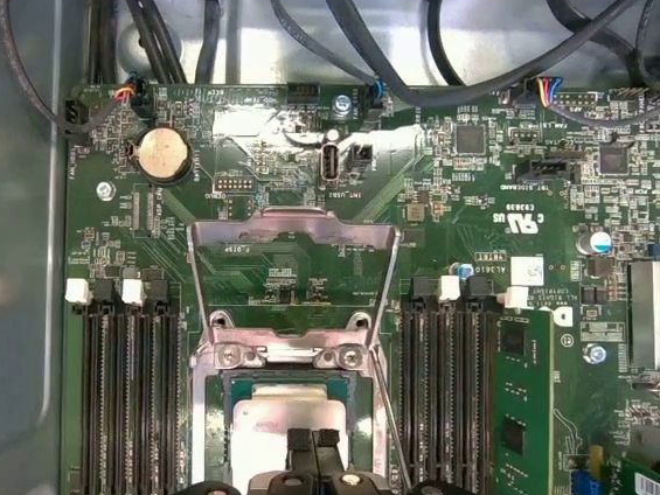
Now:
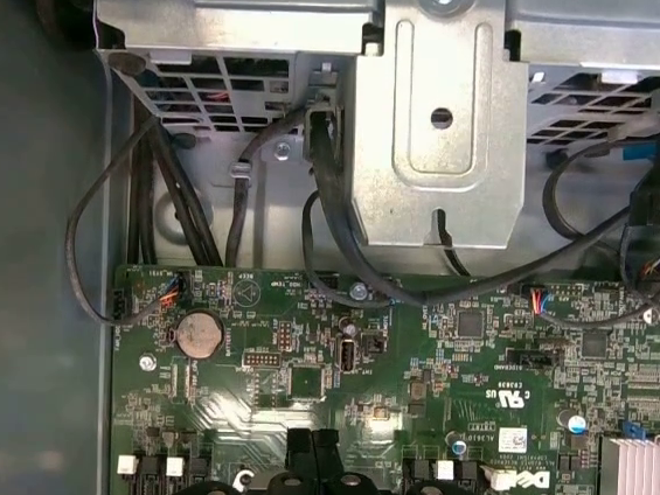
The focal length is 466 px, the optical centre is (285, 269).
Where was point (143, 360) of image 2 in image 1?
[100, 187]
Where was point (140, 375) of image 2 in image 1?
[98, 205]
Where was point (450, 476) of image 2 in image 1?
[456, 296]
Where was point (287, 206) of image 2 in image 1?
[262, 30]
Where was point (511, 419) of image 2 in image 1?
[523, 247]
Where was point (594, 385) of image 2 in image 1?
[616, 206]
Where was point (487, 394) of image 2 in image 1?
[495, 218]
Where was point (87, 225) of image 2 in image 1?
[31, 12]
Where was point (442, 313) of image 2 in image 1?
[437, 127]
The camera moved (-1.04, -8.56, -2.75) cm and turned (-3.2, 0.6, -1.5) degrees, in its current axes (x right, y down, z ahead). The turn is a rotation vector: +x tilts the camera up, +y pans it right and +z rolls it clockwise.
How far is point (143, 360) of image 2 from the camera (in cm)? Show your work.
Match in image 1: (100, 187)
Lens distortion: small
Corrected for the turn = (100, 187) rotated by (3.2, -0.6, 1.5) degrees = (95, 154)
Parallax in y = 154 − 360 = -206 px
Pixels from centre = 154 − 269 = -115 px
Depth = (focal length × move down − pixels from centre × move ahead) ÷ parallax = (466 × (-8.56) − (-115) × (-2.75)) ÷ (-206) = (-3988.96 − 316.25) ÷ (-206) = -4305.21 ÷ (-206) = 20.9 cm
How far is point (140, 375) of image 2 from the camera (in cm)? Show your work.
Match in image 1: (98, 205)
Lens distortion: small
Corrected for the turn = (98, 205) rotated by (3.2, -0.6, 1.5) degrees = (93, 173)
Parallax in y = 173 − 375 = -202 px
Pixels from centre = 173 − 269 = -96 px
Depth = (focal length × move down − pixels from centre × move ahead) ÷ parallax = (466 × (-8.56) − (-96) × (-2.75)) ÷ (-202) = (-3988.96 − 264) ÷ (-202) = -4252.96 ÷ (-202) = 21.1 cm
